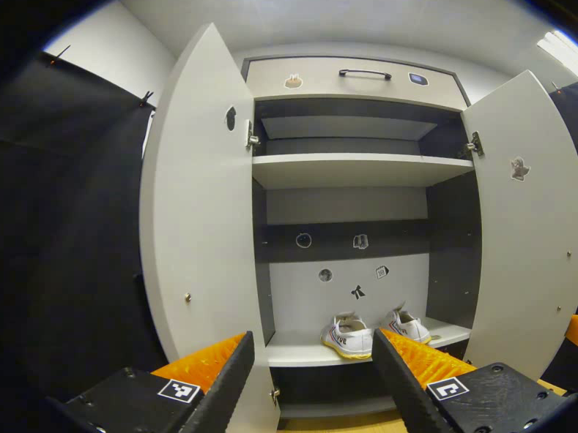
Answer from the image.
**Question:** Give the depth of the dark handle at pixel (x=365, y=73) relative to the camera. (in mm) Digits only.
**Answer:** 401

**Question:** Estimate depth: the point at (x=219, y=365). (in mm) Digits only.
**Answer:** 96

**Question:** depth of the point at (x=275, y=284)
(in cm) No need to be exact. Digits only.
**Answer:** 63

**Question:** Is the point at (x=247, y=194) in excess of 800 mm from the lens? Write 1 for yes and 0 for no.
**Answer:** 0

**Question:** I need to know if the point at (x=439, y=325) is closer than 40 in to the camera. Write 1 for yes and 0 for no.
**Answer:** 1

